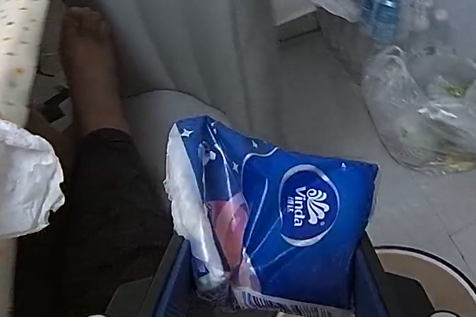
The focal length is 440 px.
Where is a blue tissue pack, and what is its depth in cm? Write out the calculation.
Location: (274, 213)
Opposite edges: (168, 202), (360, 240)
Size in pixels = sqrt((360 - 168)^2 + (240 - 202)^2) = 196 px
Actual size ≈ 5.5 cm
Distance from the camera = focal length * actual size / size in pixels = 440 * 5.5 / 196 = 12.3 cm
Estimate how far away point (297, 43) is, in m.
1.36
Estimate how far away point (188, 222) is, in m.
0.12
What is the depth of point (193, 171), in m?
0.12
